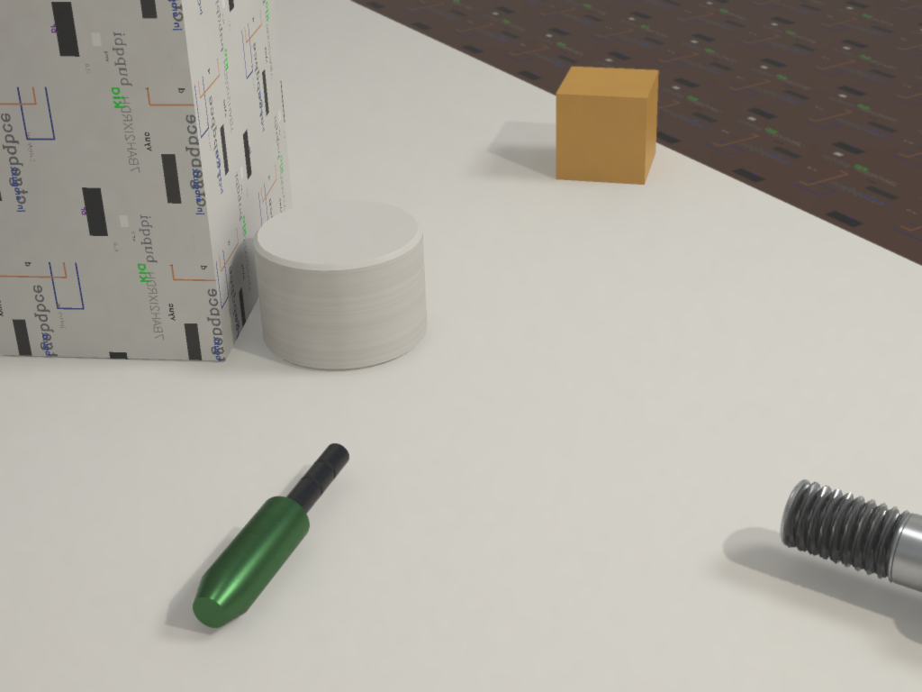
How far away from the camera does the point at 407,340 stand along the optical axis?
16.29 inches

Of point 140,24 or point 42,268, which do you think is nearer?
point 140,24

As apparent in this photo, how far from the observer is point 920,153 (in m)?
2.336

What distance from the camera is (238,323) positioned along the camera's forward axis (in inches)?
16.84

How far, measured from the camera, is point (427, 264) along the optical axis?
1.545 feet

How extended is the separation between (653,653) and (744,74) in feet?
8.348

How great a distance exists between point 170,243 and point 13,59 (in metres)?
0.063

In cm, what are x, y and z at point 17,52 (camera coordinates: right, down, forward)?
(-11.6, -7.7, 37.8)

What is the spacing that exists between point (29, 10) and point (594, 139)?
0.219 metres

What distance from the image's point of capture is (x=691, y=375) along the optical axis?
1.316 feet

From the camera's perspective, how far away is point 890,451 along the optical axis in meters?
0.364

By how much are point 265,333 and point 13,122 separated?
9.0 cm

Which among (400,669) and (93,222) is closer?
(400,669)

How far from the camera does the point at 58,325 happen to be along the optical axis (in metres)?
0.416

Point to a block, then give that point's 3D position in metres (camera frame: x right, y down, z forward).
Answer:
[606, 124], at (0.052, -0.079, 0.518)

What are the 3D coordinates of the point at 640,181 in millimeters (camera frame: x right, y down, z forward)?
(65, -60, 525)

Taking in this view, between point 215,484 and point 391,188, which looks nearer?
point 215,484

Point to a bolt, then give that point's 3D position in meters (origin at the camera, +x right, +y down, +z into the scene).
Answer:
(854, 532), at (0.084, 0.040, 0.306)

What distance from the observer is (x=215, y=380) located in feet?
1.334
